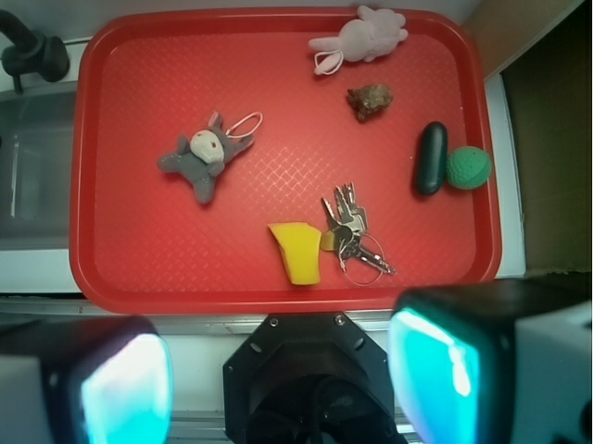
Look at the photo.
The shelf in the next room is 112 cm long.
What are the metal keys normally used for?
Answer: They are normally used to open and close locks.
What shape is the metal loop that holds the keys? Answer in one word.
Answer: Round
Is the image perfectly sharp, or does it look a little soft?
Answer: The image looks a little soft.
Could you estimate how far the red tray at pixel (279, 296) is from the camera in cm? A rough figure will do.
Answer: 28
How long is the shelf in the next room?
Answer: The shelf in the next room is 112 cm long.
